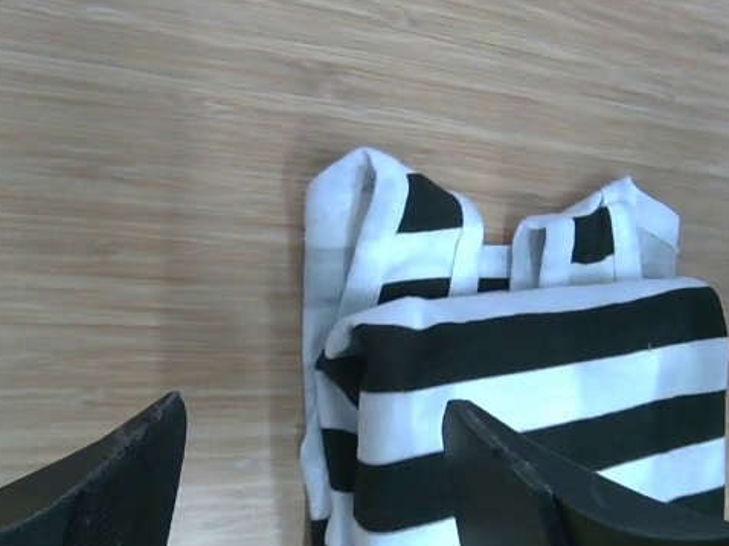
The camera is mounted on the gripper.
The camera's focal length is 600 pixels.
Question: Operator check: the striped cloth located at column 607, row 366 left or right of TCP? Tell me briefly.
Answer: Hmm, right.

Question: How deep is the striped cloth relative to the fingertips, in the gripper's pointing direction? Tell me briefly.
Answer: I'd say 3.9 centimetres.

